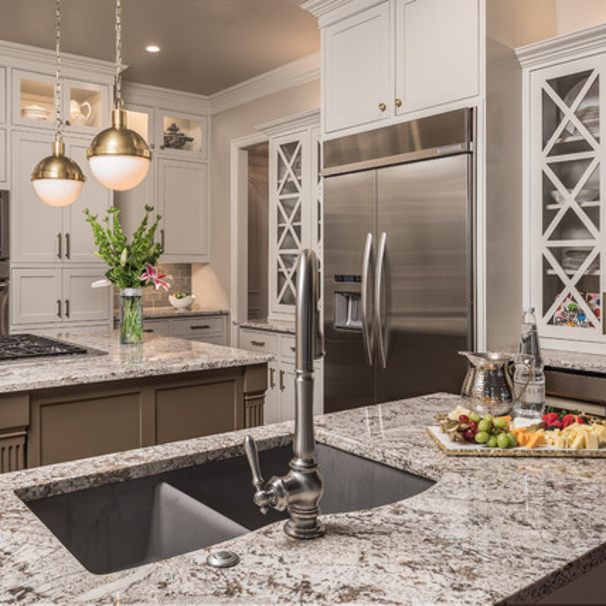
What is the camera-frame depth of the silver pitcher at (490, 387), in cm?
144.0
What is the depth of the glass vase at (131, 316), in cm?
302.0
